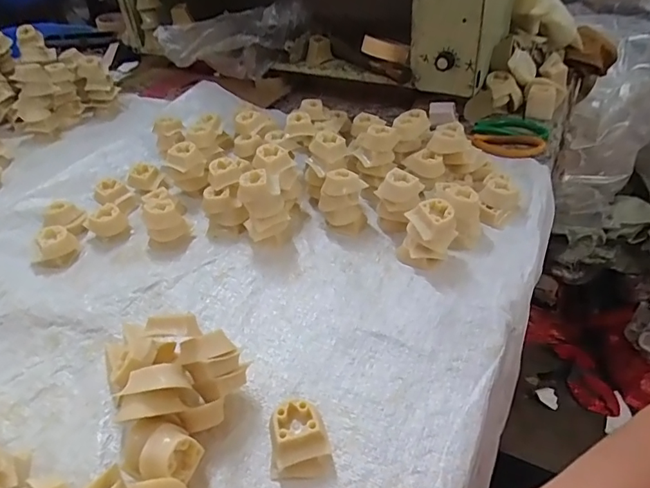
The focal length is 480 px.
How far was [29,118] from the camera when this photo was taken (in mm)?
773

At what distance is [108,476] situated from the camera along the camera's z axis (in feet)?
1.048

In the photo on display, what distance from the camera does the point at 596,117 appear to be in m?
1.162

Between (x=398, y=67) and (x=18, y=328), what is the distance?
0.592 m

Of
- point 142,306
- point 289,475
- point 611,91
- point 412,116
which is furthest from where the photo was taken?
point 611,91

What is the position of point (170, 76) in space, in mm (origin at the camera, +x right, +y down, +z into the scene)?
(-304, -328, 949)

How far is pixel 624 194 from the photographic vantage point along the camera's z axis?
3.984 ft

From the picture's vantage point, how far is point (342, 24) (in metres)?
1.010

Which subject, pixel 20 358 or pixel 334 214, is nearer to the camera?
pixel 20 358

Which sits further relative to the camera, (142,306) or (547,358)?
(547,358)

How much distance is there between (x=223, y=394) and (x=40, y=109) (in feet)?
2.106

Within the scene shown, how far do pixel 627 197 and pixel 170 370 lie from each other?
1247 millimetres

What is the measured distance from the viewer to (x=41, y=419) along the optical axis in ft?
1.272

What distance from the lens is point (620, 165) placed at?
116.4 centimetres

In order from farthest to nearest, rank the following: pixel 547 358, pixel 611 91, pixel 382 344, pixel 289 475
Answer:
pixel 547 358 > pixel 611 91 > pixel 382 344 > pixel 289 475

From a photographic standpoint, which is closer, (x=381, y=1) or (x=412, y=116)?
(x=412, y=116)

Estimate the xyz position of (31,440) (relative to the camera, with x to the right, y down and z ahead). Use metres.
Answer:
(-0.227, 0.152, 0.373)

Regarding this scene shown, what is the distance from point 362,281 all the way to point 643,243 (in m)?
1.013

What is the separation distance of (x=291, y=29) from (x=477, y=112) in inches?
14.03

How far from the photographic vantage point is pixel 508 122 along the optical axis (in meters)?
0.735

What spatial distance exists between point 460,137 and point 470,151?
21 mm

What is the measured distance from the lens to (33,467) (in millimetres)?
354

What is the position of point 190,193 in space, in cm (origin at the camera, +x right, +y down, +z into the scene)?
(-17.4, -6.6, 62.8)
